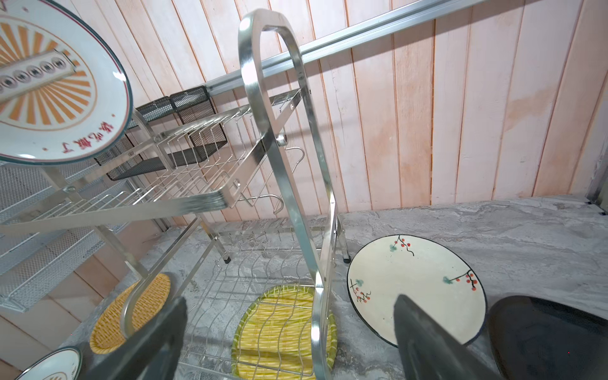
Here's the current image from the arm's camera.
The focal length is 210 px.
(1) Is the spot at pixel <490, 351> less than 20 centimetres from the camera? Reply YES or NO.
Solution: NO
(2) If you measured from the camera, would the spot at pixel <258, 215> or the spot at pixel <49, 123> be closer?
Solution: the spot at pixel <49, 123>
(3) Could you estimate how far the spot at pixel <441, 201> is from the camera? No need to be exact. Write numbers in words.
Solution: fifty-two centimetres
(4) Need depth of the spot at pixel <422, 18> from the camera. No need to be exact. Write numbers in words.
Solution: thirty-four centimetres
(5) What margin of depth does the spot at pixel <188, 27> have over the spot at pixel <458, 309>? No need to be exact. Write numbers in words.
Solution: sixteen centimetres
